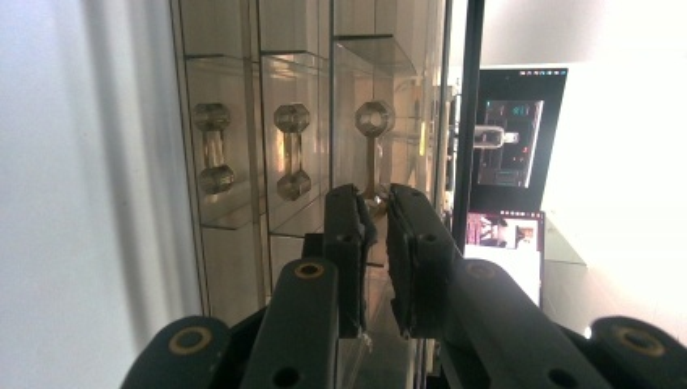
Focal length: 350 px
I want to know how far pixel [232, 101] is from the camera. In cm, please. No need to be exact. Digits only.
14

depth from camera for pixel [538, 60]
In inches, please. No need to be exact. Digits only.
60

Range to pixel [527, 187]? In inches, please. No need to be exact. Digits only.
70

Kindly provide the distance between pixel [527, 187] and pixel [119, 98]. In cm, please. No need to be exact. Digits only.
194

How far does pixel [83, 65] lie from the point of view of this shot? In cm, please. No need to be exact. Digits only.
11

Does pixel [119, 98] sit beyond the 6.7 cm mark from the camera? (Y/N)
Y

